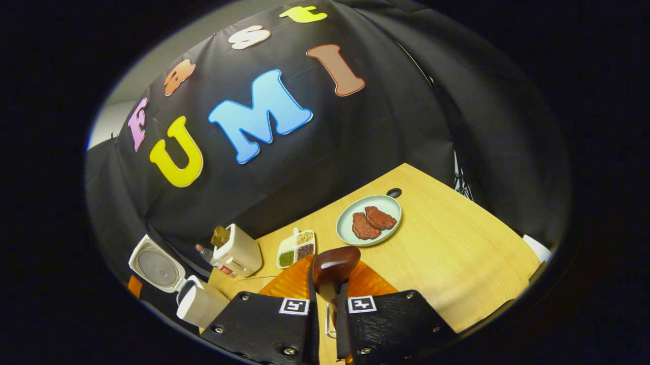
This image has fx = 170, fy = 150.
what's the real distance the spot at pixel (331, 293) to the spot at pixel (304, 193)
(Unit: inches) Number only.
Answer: 22.1
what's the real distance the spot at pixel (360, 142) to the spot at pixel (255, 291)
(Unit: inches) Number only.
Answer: 28.6
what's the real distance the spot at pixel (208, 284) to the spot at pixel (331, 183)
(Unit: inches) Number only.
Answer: 35.0
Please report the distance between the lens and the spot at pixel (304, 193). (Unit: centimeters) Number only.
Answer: 64.4
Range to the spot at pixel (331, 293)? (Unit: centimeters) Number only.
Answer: 9.3
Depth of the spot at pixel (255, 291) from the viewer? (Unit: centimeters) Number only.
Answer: 39.3
